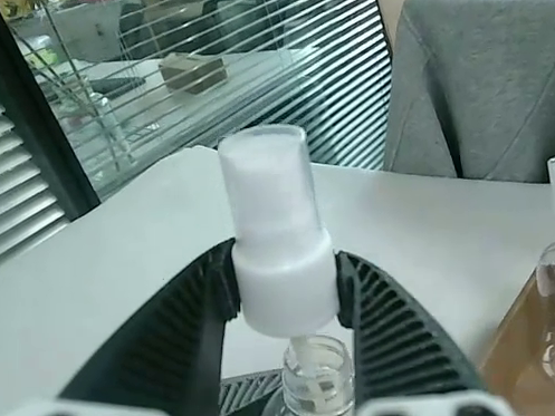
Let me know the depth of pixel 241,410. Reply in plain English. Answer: The photo places pixel 241,410 at a depth of 17.5 cm.
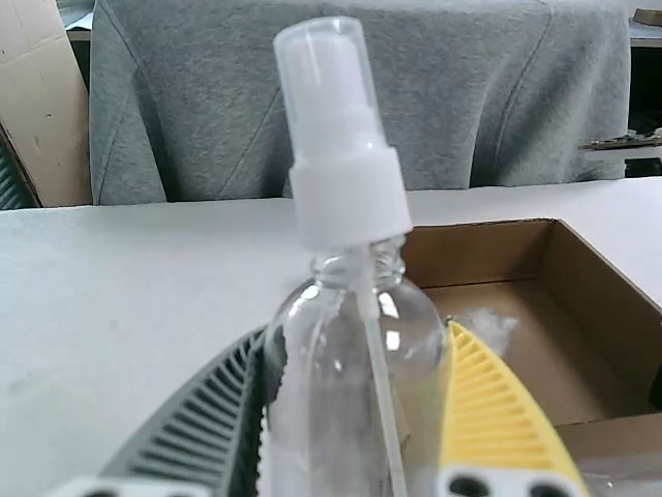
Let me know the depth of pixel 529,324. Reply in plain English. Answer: The photo places pixel 529,324 at a depth of 33.3 cm.
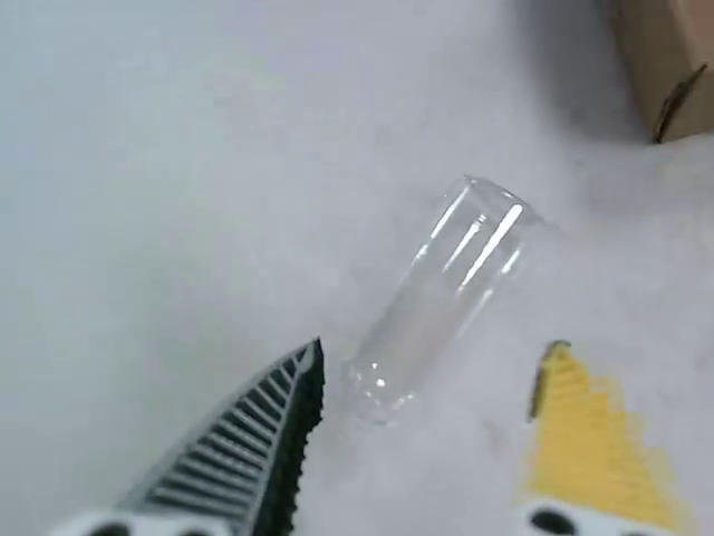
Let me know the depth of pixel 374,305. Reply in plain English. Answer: The photo places pixel 374,305 at a depth of 21.8 cm.
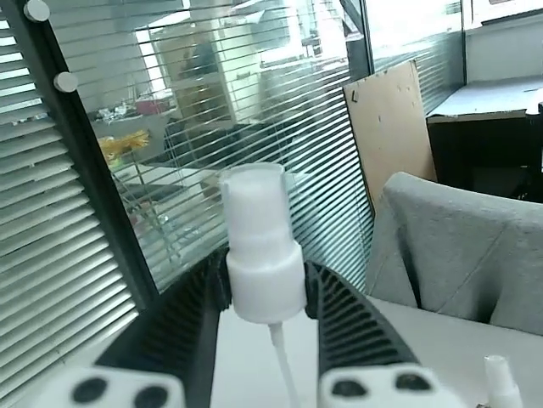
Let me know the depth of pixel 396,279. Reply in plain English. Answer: The photo places pixel 396,279 at a depth of 62.0 cm.
